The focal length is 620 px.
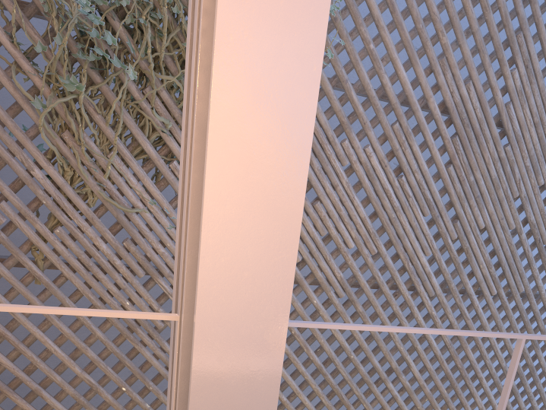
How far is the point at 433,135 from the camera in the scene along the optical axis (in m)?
3.12

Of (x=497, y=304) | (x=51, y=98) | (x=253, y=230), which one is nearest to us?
(x=253, y=230)

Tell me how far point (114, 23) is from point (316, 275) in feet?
3.80

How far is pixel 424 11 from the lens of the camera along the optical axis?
173 inches

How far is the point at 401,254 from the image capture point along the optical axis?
9.99 ft

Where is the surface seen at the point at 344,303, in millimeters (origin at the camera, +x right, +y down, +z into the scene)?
(335, 435, 3020)

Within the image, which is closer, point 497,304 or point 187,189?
point 187,189

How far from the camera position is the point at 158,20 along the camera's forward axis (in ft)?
8.16

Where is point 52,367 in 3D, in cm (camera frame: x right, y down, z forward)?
(-134, 92, 376)

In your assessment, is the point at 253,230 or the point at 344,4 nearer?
the point at 253,230

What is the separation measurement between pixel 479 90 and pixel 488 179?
0.38 meters

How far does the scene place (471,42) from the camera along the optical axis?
14.8 feet

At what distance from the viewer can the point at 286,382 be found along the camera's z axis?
115 inches

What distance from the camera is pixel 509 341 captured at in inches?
136

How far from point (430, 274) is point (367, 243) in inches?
16.3

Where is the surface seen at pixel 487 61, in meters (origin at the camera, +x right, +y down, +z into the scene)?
(0.93, -0.57, 3.13)

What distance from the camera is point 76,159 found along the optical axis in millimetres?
2397

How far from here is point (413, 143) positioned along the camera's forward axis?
9.85ft

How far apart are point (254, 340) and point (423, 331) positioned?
0.39 metres

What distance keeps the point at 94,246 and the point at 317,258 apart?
929 millimetres

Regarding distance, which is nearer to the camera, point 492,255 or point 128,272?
point 128,272

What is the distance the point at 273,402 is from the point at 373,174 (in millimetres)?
2022

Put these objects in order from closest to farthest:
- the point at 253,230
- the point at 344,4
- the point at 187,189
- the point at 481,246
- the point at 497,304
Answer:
the point at 253,230
the point at 187,189
the point at 481,246
the point at 344,4
the point at 497,304
